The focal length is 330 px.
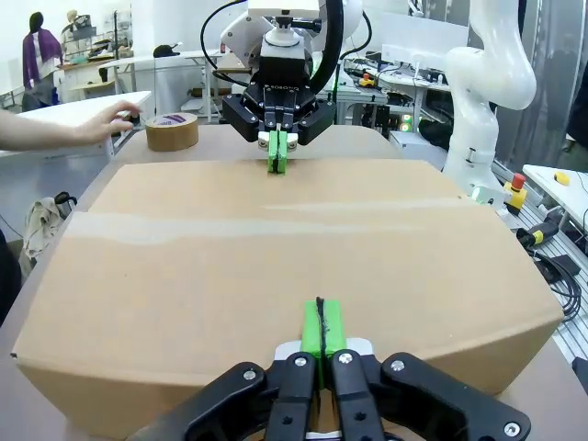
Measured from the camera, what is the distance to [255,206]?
9.21 inches

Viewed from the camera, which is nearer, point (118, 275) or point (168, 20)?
point (118, 275)

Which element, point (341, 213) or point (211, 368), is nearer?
point (211, 368)

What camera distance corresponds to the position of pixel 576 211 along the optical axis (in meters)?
0.683

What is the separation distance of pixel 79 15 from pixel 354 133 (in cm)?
443.8

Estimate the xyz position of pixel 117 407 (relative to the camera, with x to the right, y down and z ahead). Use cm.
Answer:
(-9.0, 9.4, 13.6)

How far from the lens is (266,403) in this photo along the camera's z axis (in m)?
0.095

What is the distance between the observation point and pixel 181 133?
0.621 metres

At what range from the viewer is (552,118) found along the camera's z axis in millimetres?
2564

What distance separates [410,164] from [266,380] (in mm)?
309

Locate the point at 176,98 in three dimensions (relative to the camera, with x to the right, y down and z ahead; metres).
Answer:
(-1.489, -1.622, 3.928)

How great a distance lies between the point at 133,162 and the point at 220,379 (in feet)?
1.910

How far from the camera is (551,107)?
252.4 cm

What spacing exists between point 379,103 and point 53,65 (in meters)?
3.824

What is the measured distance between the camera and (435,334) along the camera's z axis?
0.149 m

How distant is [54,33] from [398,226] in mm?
4854

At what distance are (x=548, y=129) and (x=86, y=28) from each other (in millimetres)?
5582

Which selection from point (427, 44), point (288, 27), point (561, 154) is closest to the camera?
point (288, 27)

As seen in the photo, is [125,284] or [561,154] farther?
[561,154]

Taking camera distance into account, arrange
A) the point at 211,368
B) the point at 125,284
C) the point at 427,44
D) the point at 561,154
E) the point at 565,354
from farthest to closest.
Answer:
the point at 561,154, the point at 427,44, the point at 565,354, the point at 125,284, the point at 211,368

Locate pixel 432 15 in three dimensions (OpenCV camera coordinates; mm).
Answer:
(1716, -2556, 3249)

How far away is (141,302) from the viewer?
0.508ft

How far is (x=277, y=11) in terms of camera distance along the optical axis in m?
0.286
